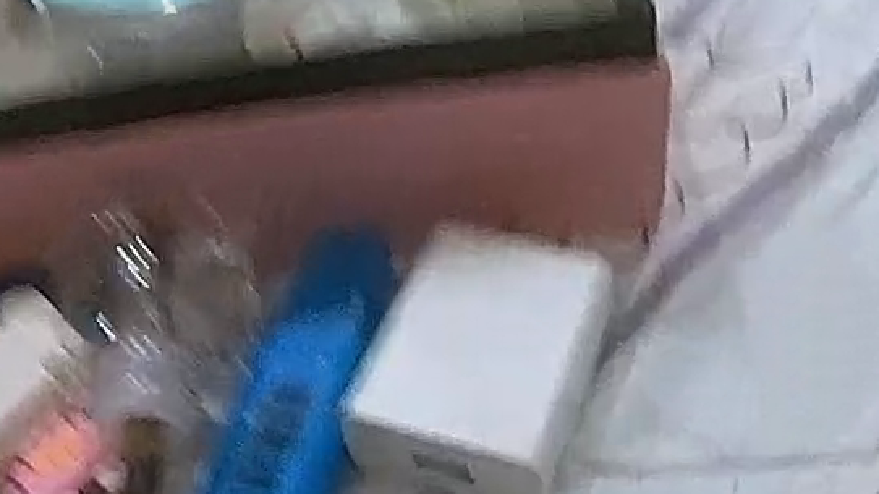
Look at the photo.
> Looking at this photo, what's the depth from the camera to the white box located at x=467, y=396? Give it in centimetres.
Somewhere near 17.9cm.
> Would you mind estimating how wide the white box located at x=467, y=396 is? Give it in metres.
About 0.042m, judging by the image.
